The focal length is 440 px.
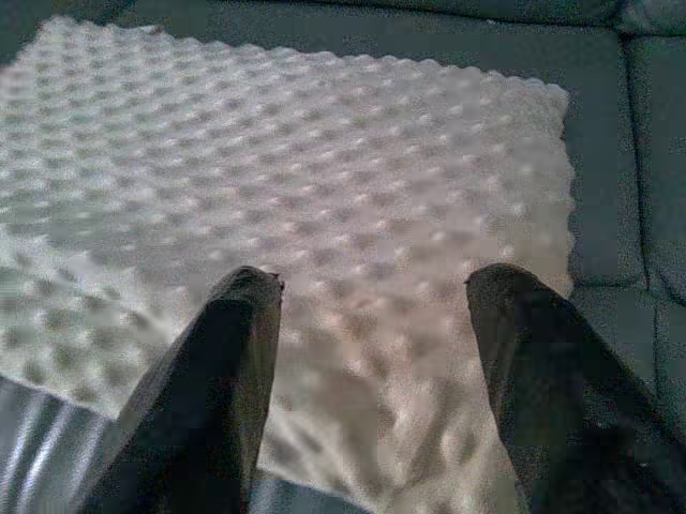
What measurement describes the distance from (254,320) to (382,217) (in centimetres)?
11.9

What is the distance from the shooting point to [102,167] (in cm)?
22.2

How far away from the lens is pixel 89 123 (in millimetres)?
250

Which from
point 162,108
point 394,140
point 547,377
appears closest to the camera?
point 547,377

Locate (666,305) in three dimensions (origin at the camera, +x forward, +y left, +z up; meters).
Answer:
(0.273, -0.206, -0.034)

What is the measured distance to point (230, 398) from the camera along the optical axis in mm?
60

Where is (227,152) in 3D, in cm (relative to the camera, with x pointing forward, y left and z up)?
(22.3, 5.9, 5.2)

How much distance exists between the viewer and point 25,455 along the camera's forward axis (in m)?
0.223

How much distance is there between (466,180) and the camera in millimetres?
197

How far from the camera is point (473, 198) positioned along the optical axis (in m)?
0.189

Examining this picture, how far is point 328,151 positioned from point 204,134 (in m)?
0.072

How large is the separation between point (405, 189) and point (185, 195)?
10.3cm

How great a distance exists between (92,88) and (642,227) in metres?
0.380

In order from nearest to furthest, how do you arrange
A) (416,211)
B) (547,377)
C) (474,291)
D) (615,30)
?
(547,377), (474,291), (416,211), (615,30)

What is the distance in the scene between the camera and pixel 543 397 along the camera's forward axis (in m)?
0.067

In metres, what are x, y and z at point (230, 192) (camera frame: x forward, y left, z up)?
(0.204, 0.053, 0.028)

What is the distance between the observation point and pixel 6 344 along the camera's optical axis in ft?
0.579

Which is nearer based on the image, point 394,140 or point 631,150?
point 394,140

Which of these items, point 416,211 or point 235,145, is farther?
point 235,145

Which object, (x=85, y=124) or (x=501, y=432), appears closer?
(x=501, y=432)

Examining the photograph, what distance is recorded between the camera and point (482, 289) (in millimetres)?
95
